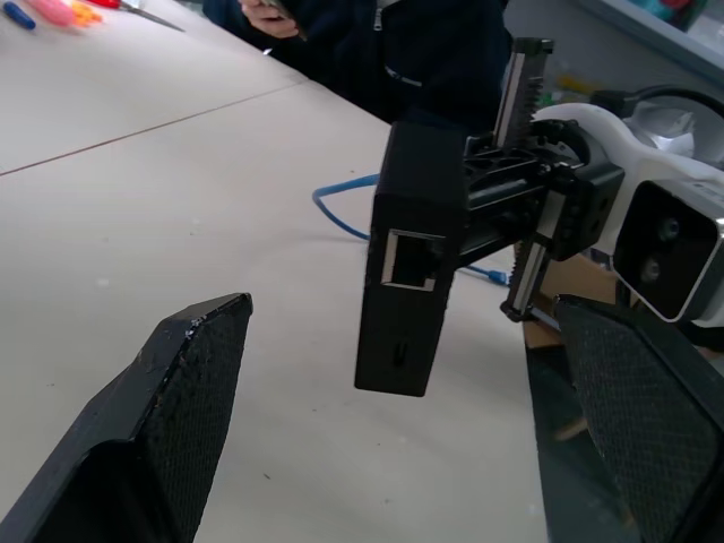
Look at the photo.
<question>Quick one: the surface at (x=615, y=439) nearer the lens than the surface at (x=675, y=306)?</question>
<answer>Yes</answer>
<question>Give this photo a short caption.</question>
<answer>Robot arm holding a black device above a white table</answer>
<question>Check which of the box at (x=413, y=260) and the surface at (x=144, y=141) is farther from the camera.</question>
<answer>The surface at (x=144, y=141)</answer>
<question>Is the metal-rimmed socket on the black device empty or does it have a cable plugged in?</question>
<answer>The socket is empty.</answer>
<question>Looking at this photo, is the surface at (x=640, y=464) or the surface at (x=367, y=98) farther from where the picture was taken?</question>
<answer>The surface at (x=367, y=98)</answer>
<question>From this vantage point, how far off is the surface at (x=155, y=138)? (Unit: metres) No need to be exact.</question>
<answer>0.39 meters</answer>
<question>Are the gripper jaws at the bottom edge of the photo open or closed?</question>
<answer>They are open, with a wide gap between them.</answer>
